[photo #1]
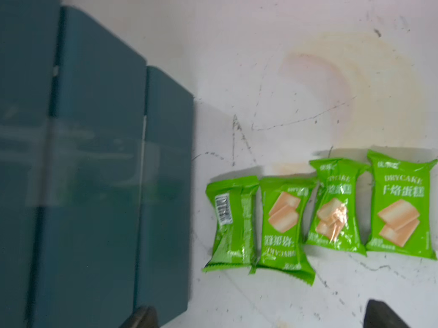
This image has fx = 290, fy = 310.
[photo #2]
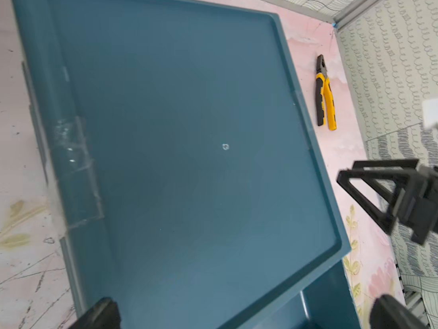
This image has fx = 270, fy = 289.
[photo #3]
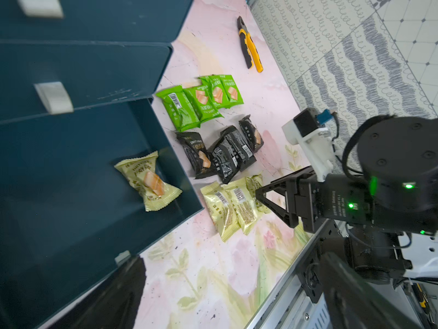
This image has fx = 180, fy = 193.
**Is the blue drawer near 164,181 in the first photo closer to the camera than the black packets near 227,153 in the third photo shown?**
Yes.

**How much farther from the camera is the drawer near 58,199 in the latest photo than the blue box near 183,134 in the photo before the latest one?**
3.9 centimetres.

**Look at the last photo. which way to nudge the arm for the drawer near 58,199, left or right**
Left.

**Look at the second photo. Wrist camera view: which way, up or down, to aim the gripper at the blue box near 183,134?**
Up.

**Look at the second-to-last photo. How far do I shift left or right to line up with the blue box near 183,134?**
Left by 3.8 centimetres.

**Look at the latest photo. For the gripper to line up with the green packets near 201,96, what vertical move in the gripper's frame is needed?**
Up by 2.9 centimetres.

